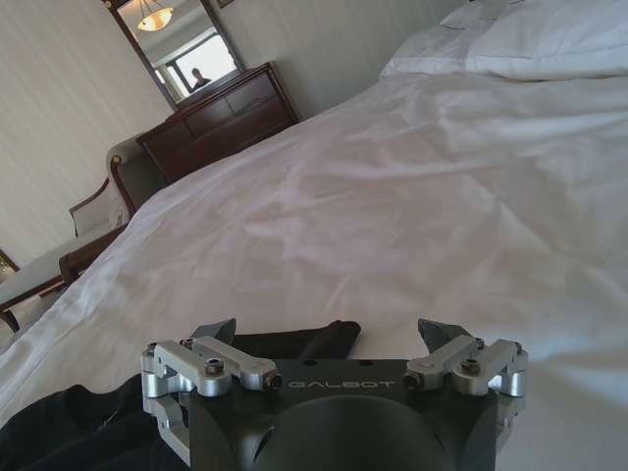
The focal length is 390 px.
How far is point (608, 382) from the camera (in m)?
0.186
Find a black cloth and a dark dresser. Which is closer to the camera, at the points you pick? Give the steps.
Black cloth: pixel (77, 429), depth ≈ 38.9 cm
Dark dresser: pixel (249, 108), depth ≈ 283.4 cm
Comparison: 38.9 < 283.4
Closer: black cloth
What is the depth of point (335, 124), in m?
1.014
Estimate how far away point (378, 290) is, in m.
0.371
